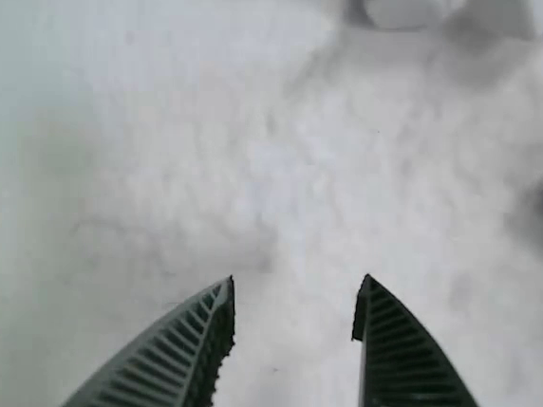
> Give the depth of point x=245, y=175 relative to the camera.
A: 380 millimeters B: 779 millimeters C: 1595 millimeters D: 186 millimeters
D
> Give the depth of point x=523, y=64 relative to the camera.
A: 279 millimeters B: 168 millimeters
B
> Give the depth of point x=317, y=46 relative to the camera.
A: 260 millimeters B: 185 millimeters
B
